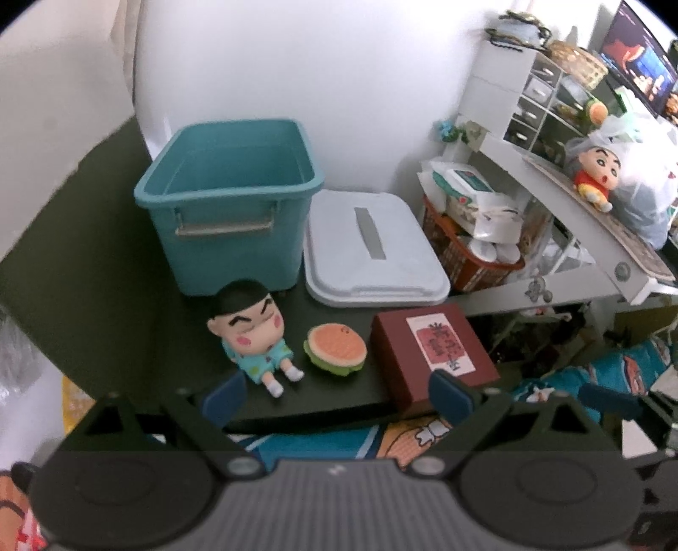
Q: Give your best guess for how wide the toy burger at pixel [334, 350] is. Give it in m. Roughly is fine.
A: roughly 0.06 m
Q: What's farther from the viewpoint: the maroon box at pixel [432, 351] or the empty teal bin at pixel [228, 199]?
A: the maroon box
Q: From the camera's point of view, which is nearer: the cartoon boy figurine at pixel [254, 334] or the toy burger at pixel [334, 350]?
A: the cartoon boy figurine
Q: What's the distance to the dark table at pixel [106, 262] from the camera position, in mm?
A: roughly 276 mm
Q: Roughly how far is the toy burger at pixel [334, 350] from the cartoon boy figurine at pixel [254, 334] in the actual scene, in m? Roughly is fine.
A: roughly 0.08 m
